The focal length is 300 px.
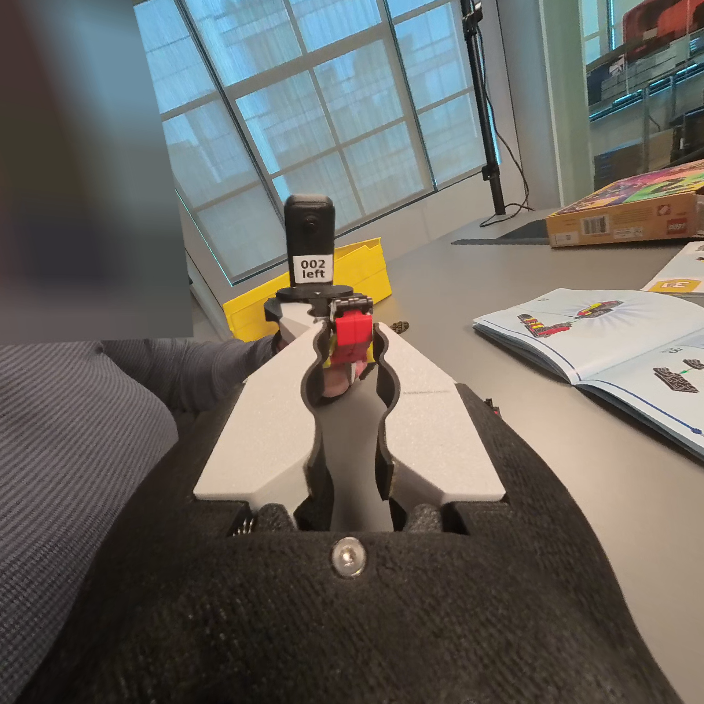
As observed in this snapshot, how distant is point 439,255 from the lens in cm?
66.5

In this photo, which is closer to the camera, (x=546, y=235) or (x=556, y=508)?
(x=556, y=508)

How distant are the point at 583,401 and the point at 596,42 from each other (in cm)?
465.8

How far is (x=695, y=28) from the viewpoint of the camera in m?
2.376

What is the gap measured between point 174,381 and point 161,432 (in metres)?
0.123

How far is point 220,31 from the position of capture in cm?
227.4

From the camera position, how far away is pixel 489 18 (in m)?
2.570

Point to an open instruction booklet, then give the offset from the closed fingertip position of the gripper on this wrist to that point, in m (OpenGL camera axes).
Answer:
(609, 343), offset (0.181, -0.007, -0.054)

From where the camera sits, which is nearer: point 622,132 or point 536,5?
point 536,5

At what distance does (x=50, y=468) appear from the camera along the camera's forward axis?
165 mm

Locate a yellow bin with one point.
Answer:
(358,266)

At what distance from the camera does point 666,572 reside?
11.0cm

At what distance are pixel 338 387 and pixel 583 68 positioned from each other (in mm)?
3798

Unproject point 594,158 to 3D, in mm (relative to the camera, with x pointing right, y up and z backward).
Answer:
(2392, 1904, -2913)

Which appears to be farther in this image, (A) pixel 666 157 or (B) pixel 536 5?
(A) pixel 666 157

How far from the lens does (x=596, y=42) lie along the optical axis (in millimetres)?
2889

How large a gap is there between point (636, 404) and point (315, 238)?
259 mm

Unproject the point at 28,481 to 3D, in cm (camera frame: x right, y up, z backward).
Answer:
(-16.7, -6.7, -15.3)

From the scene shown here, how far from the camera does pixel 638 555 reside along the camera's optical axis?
117 mm

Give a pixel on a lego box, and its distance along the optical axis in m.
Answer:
[624, 217], 0.335 m
